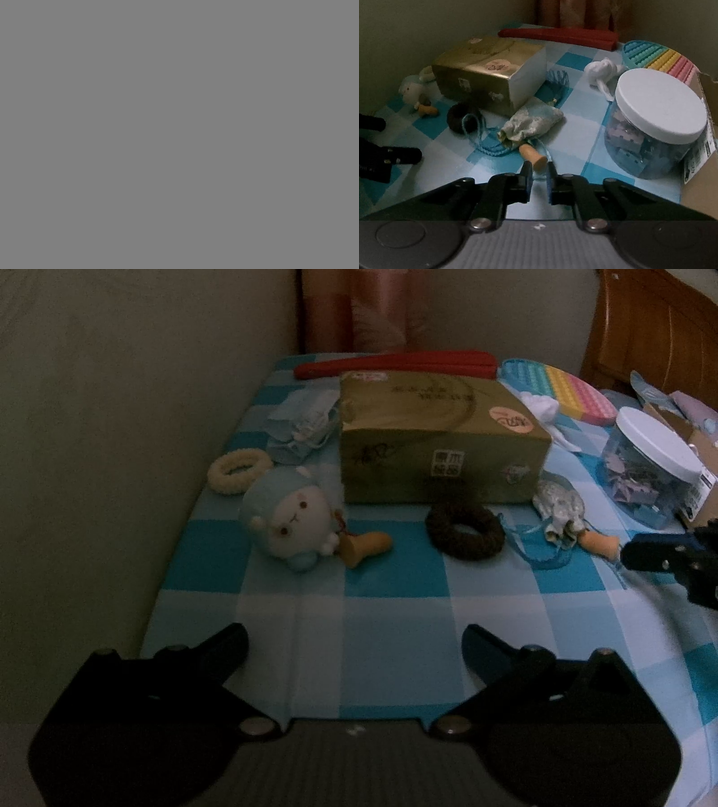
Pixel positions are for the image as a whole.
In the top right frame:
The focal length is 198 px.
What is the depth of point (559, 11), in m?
0.532
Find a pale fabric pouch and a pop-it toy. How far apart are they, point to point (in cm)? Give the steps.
Pale fabric pouch: at (532, 123), depth ≈ 20.9 cm
Pop-it toy: at (659, 58), depth ≈ 35.6 cm
Gap across the image ≈ 30.2 cm
Depth gap = 35.6 − 20.9 = 14.7 cm
Straight-line distance = √(gap across the image² + depth gap²) = √(30.2² + 14.7²) = 33.6 cm
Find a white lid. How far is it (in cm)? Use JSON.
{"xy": [657, 121], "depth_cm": 13.7}
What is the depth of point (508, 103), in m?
0.223
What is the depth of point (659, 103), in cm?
15.2
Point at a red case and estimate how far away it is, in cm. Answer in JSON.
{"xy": [559, 36], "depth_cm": 41.2}
